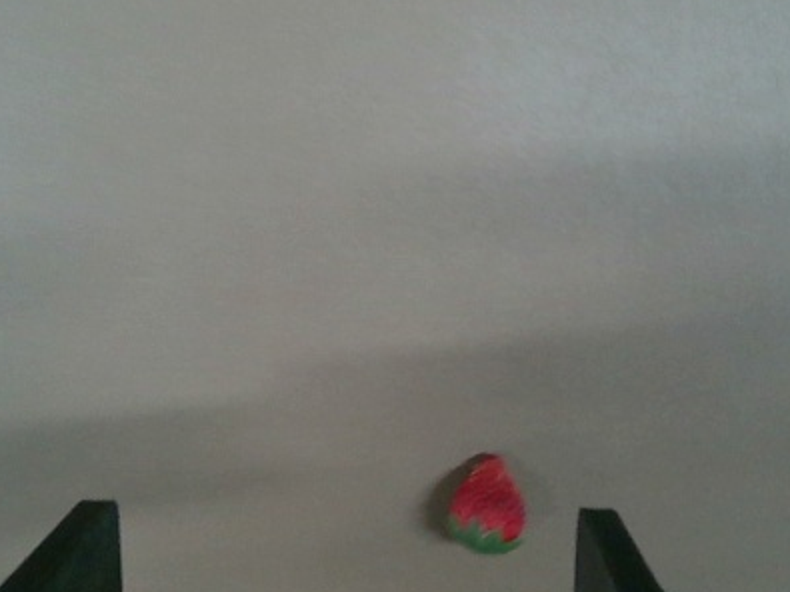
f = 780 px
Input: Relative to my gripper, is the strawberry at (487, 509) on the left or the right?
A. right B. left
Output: A
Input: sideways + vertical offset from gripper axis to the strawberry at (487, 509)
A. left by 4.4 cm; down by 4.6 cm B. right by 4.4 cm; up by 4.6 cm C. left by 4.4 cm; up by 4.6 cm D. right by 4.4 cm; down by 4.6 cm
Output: D
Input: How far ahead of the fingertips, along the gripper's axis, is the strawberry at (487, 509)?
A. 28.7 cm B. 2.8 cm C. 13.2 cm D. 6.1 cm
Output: C
